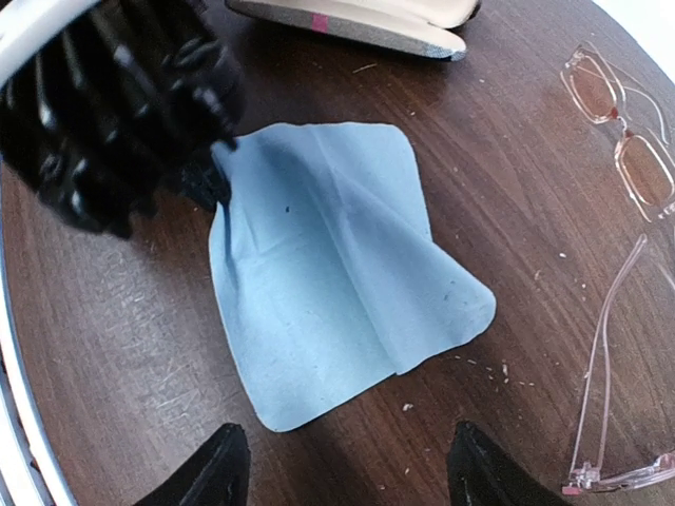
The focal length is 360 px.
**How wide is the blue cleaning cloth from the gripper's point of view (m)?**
Side to side, the width of the blue cleaning cloth is about 0.107 m.

